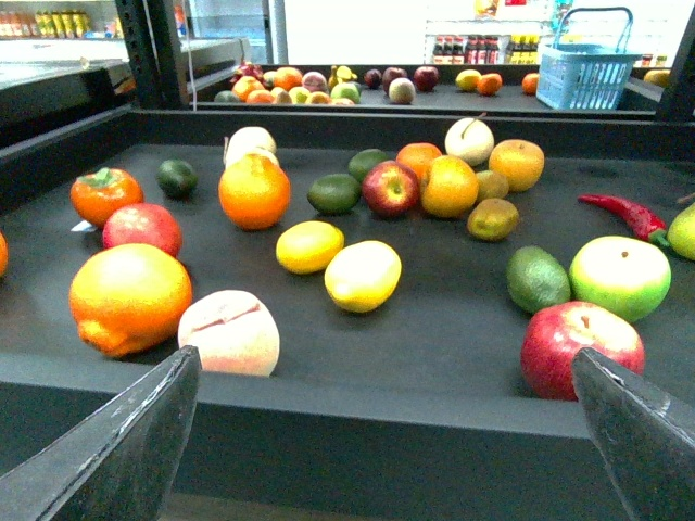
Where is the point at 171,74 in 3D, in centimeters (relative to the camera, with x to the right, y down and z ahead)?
(-56.7, -61.5, 137.8)

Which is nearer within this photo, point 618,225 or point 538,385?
point 538,385

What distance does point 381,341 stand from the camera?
39.6 cm

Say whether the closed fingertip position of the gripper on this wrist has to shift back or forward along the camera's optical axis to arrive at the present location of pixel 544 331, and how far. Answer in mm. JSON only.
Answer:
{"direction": "forward", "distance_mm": 208}

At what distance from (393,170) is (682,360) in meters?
0.40

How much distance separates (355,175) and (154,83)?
1.01 meters

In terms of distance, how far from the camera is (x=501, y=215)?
0.55 metres

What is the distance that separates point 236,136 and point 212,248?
260 mm

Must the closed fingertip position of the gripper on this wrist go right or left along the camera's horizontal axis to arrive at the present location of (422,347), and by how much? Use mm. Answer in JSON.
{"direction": "right", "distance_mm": 60}

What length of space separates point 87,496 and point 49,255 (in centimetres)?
58.5

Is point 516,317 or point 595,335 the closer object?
point 595,335

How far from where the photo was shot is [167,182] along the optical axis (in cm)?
67.2

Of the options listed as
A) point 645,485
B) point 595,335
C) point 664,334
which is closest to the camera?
point 645,485

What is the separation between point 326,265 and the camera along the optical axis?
0.49 m

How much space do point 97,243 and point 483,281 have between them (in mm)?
488

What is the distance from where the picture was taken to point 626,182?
740 mm

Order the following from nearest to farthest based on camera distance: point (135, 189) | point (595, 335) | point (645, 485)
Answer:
point (645, 485), point (595, 335), point (135, 189)

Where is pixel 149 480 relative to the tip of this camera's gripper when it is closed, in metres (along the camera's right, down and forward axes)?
(-0.045, 0.017, -0.021)

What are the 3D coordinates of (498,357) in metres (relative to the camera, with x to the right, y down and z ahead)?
(0.131, 0.080, 0.374)

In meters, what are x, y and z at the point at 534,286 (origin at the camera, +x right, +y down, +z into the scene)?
(0.178, 0.019, 0.409)

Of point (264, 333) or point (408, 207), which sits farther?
point (408, 207)

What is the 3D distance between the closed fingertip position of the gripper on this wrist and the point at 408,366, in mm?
279

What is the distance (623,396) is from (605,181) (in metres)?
0.79

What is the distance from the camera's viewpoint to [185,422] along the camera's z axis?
92 millimetres

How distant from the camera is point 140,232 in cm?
47.0

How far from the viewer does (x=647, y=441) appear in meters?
0.08

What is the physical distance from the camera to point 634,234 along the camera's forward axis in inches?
22.79
